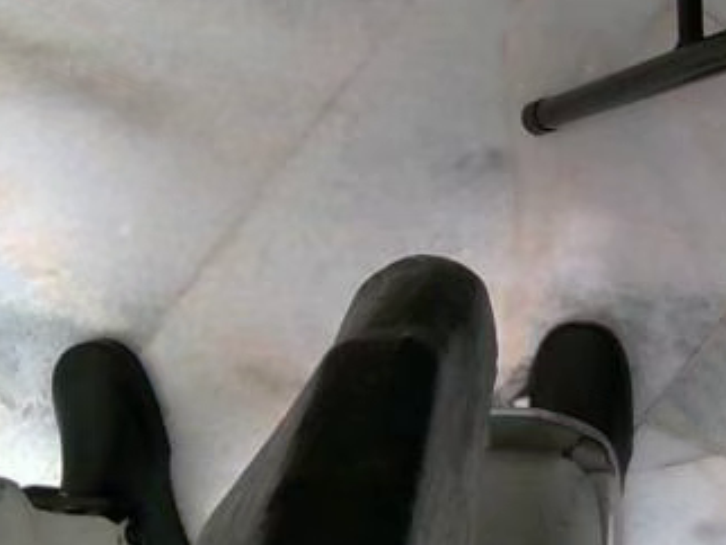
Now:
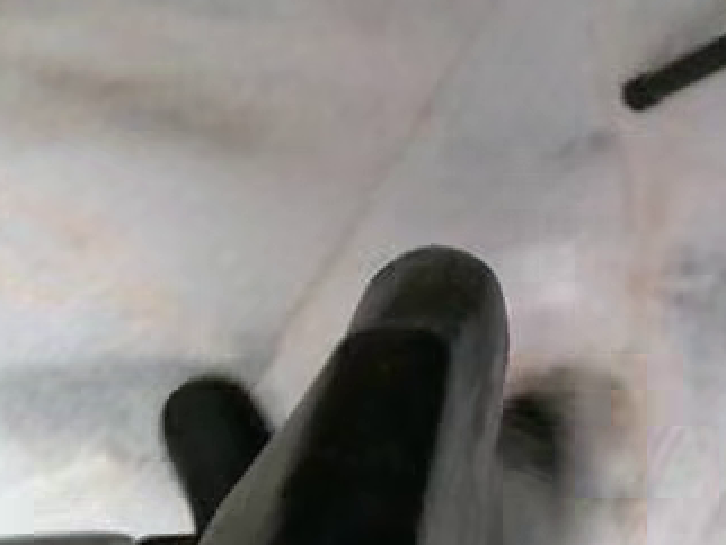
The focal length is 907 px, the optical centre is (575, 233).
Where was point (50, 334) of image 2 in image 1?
out of view
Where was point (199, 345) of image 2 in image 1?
[89, 310]
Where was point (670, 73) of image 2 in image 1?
[562, 105]
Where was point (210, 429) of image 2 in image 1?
[95, 390]
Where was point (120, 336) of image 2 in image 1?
[17, 291]
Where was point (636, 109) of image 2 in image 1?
[537, 132]
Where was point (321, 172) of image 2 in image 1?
[218, 157]
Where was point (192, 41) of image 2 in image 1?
[111, 12]
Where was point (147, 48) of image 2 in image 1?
[68, 14]
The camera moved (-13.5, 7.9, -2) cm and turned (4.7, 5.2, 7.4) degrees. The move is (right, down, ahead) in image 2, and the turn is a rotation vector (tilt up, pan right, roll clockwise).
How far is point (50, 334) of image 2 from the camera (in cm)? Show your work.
Same point in image 1: out of view, so can't triangulate
Depth by eye: about 63.3 cm
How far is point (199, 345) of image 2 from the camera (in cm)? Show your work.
Same point in image 1: (89, 310)
Lens distortion: small
Corrected for the turn = (89, 310) rotated by (-4.7, -5.2, -7.4) degrees = (-10, 464)
Disparity in x = -10 - 199 = -209 px
Pixels from centre = -10 - 575 = -585 px
Depth = (focal length * move right - pixels from centre * move ahead) / disparity = (907 * (-13.5) - (-585) * (-2)) / (-209) = (-12244.5 - 1170) / (-209) = -13414.5 / (-209) = 64.2 cm
